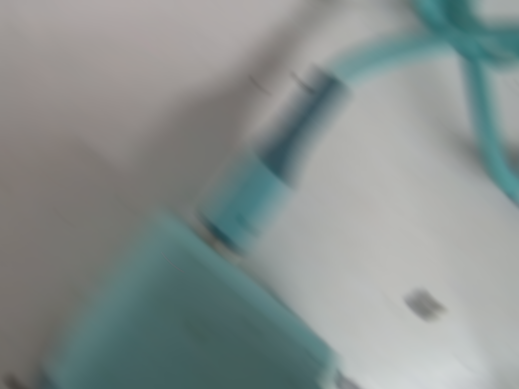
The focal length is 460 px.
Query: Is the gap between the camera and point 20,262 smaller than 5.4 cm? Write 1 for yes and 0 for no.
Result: 0
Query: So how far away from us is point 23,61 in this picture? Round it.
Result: Approximately 9 cm.
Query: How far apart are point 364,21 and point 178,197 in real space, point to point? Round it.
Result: Approximately 6 cm.
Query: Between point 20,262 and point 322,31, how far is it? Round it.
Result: Approximately 8 cm.
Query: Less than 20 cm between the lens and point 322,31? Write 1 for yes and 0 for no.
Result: 1
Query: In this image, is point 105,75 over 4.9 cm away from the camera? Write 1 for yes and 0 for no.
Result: 1
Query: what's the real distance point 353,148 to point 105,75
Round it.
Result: Approximately 6 cm.
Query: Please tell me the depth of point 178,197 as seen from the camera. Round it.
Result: Approximately 10 cm.
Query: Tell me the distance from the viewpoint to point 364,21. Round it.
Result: Approximately 11 cm.
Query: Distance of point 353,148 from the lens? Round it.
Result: Approximately 11 cm.
